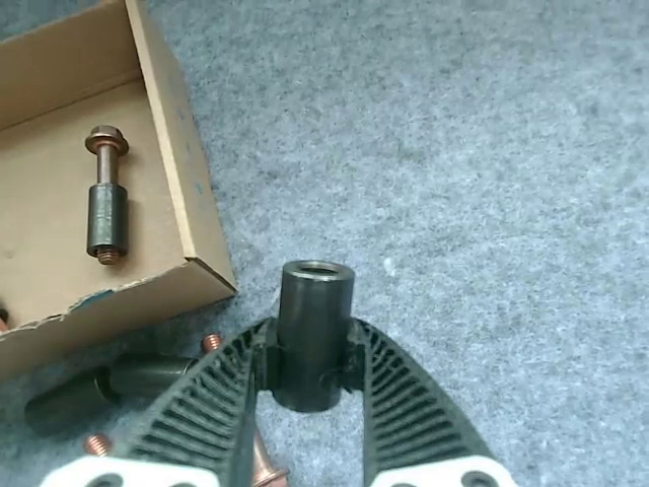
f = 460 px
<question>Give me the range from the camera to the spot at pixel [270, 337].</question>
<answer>11.3 cm</answer>
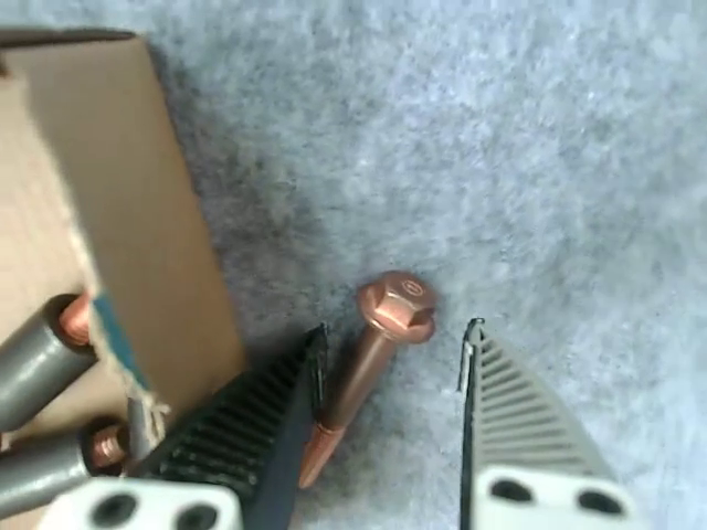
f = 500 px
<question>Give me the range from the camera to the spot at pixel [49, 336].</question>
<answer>10.4 cm</answer>
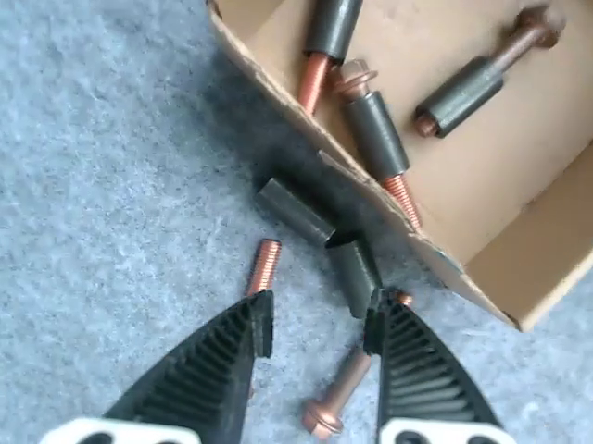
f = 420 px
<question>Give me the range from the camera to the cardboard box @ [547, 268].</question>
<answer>15.8 cm</answer>
